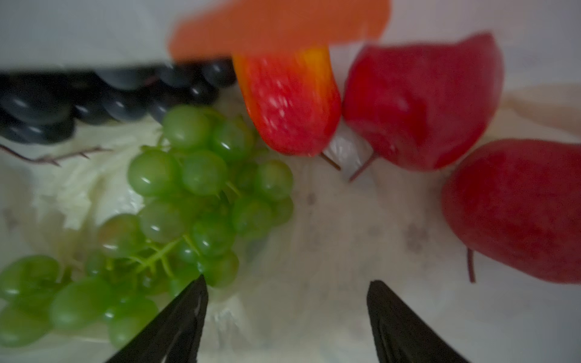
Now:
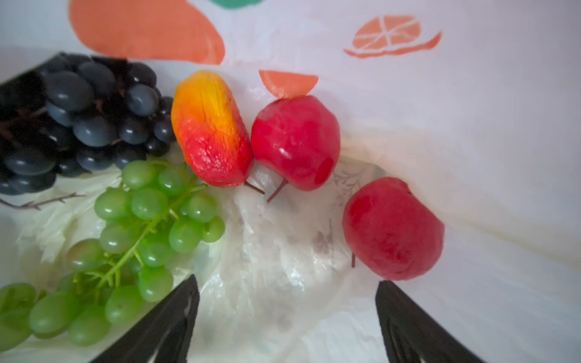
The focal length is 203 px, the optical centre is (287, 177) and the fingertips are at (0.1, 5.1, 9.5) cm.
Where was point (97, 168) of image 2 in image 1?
[128, 116]
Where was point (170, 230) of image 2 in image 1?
[233, 209]
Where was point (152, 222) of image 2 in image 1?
[207, 197]
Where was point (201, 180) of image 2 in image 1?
[264, 143]
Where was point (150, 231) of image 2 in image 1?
[204, 209]
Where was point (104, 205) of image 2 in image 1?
[141, 173]
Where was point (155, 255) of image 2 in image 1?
[212, 241]
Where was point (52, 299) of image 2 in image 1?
[80, 288]
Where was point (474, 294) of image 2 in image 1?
out of view
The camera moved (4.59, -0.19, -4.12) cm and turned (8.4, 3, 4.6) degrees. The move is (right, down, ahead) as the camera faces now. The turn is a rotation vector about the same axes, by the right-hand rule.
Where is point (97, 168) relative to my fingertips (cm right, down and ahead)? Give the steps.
In image 1: (128, 116)
Lens distortion: small
Without the rotation = (128, 116) rotated by (-8.4, -3, -4.6) degrees = (112, 159)
Parallax in x = 112 - 97 = 15 px
Pixels from centre = 112 - 287 = -175 px
Depth = (focal length * move right - pixels from centre * move ahead) / parallax = (203 * 4.59 - (-175) * (-4.12)) / 15 = (931.77 - 721) / 15 = 210.77 / 15 = 14.1 cm
Right of the camera = (x - centre x) * depth / focal length = (97 - 287) * 14.1 / 203 = -13.2 cm
Down from the camera = (y - centre y) * depth / focal length = (168 - 177) * 14.1 / 203 = -0.6 cm
From the fingertips = (right, down, depth) - fingertips = (-13.2, -0.6, 14.1) - (0.1, 5.1, 9.5) = (-13.3, -5.7, 4.6) cm
Between the fingers? no
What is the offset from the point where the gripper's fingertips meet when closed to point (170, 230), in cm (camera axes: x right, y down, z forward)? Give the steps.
In image 1: (233, 209)
Lens distortion: small
Without the rotation = (233, 209) rotated by (-8.4, -3, -4.6) degrees = (223, 246)
Parallax in x = 223 - 170 = 53 px
Pixels from centre = 223 - 287 = -64 px
Depth = (focal length * move right - pixels from centre * move ahead) / parallax = (203 * 4.59 - (-64) * (-4.12)) / 53 = (931.77 - 263.68) / 53 = 668.09 / 53 = 12.6 cm
Right of the camera ~ -7.3 cm
Down from the camera ~ 3.1 cm
From the fingertips = (right, down, depth) - fingertips = (-7.3, 3.1, 12.6) - (0.1, 5.1, 9.5) = (-7.4, -2.0, 3.1) cm
Between the fingers? no
